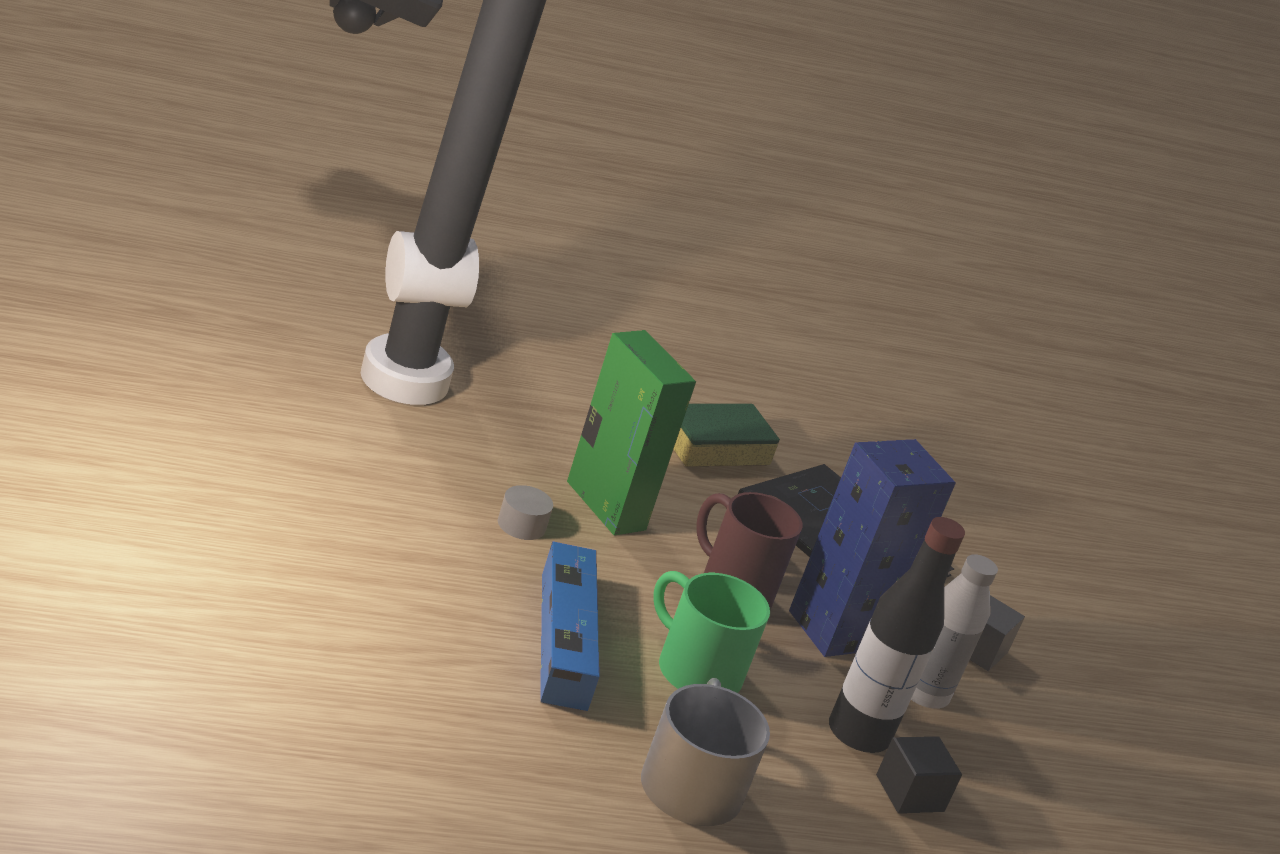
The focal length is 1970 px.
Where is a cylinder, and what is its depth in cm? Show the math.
Pixel: (525, 512)
Opposite edges: (518, 538), (532, 487)
Span in the image = √((532 − 518)² + (538 − 487)²) = 53 px
Physical span ≈ 5.3 cm
Distance = focal length × physical span / span in the image = 1970 × 5.3 / 53 = 197.0 cm
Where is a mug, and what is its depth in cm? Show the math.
Pixel: (699, 772)
Opposite edges: (677, 819), (730, 690)
Span in the image = √((730 − 677)² + (819 − 690)²) = 139 px
Physical span ≈ 11.8 cm
Distance = focal length × physical span / span in the image = 1970 × 11.8 / 139 = 167.2 cm
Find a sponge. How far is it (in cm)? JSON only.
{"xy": [725, 436], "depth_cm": 208.1}
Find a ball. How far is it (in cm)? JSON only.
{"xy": [354, 16], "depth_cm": 231.9}
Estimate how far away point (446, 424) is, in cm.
201.9
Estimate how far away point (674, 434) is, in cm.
189.3
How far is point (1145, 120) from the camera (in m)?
3.44
